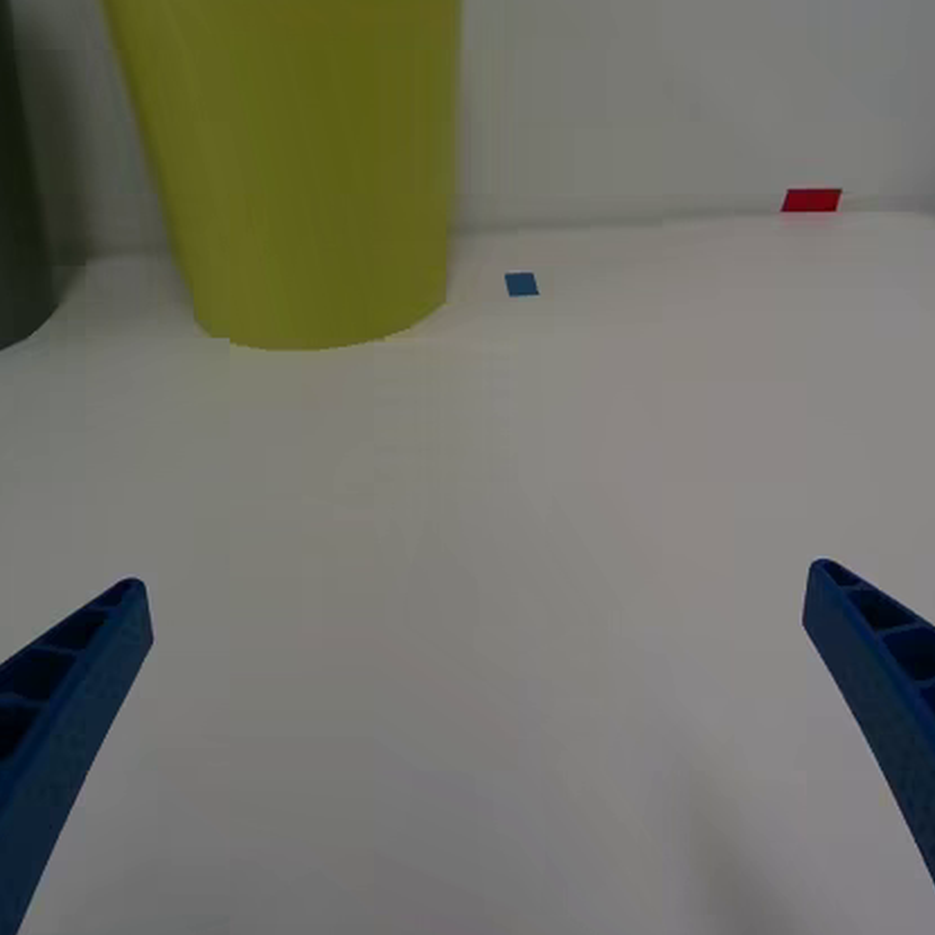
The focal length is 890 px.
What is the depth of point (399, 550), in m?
0.332
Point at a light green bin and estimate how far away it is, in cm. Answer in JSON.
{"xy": [296, 95], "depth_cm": 41.9}
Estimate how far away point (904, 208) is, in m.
0.688
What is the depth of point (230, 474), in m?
0.380
